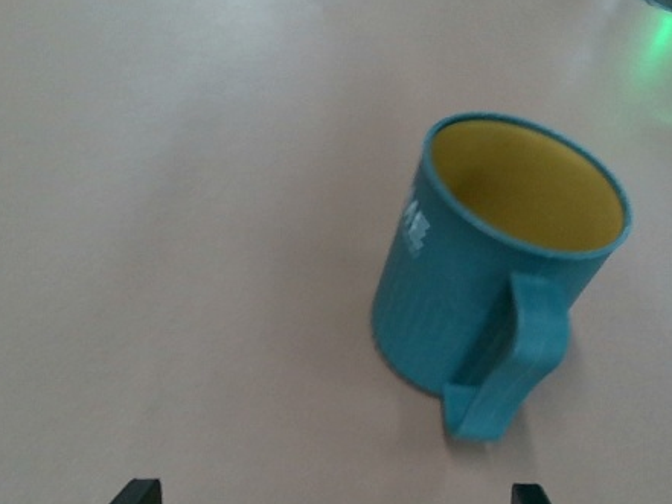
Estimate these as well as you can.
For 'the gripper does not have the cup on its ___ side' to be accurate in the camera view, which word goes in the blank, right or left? left
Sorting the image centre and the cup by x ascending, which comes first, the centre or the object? the centre
